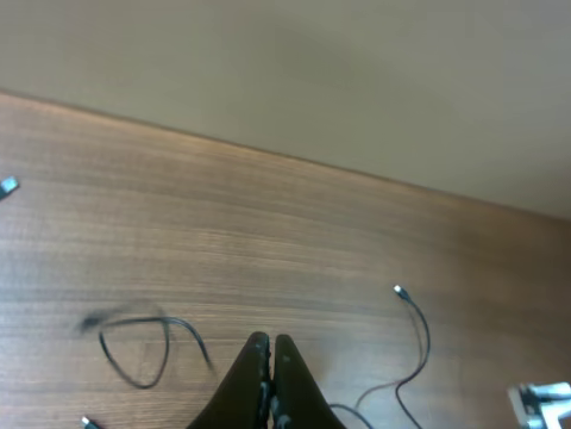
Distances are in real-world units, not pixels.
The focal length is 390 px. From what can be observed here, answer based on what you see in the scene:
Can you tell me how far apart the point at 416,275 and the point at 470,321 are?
12.2 centimetres

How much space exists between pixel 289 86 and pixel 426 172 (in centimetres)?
31.2

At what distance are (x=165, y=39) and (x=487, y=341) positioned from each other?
65.0cm

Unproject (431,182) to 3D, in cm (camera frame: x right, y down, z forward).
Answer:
(25.7, -5.6, 68.8)

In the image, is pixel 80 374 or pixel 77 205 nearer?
pixel 80 374

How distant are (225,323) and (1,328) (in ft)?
0.780

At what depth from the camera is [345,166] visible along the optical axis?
0.635 m

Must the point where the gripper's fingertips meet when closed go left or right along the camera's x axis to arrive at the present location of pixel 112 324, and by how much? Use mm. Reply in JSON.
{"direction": "left", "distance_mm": 192}

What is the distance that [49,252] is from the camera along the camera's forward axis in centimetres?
42.7

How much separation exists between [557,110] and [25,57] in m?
0.641

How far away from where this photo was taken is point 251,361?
0.247 ft

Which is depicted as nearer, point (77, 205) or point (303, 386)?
point (303, 386)

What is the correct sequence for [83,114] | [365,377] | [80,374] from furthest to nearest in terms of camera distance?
[365,377], [83,114], [80,374]

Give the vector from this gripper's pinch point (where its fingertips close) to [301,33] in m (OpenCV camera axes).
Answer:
(0.019, -0.214, 0.289)

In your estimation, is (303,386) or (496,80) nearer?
(303,386)

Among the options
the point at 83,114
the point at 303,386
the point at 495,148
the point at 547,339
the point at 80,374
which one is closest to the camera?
the point at 303,386

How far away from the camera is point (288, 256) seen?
54.8 centimetres

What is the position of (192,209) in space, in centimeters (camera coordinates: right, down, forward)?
(-12.5, -0.7, 51.4)

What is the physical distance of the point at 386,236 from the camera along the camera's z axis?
631 mm

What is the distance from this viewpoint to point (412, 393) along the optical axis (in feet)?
1.815

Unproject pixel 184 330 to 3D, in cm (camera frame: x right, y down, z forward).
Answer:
(-12.1, 13.9, 45.8)

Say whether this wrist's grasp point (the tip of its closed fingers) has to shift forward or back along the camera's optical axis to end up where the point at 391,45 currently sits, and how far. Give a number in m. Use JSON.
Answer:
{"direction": "forward", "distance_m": 0.306}

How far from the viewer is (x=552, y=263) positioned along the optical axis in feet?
2.557

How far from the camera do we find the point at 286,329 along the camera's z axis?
51.0 cm

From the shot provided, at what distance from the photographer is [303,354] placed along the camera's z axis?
1.668 feet

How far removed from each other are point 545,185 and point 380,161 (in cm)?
32.2

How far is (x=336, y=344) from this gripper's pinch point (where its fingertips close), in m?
0.465
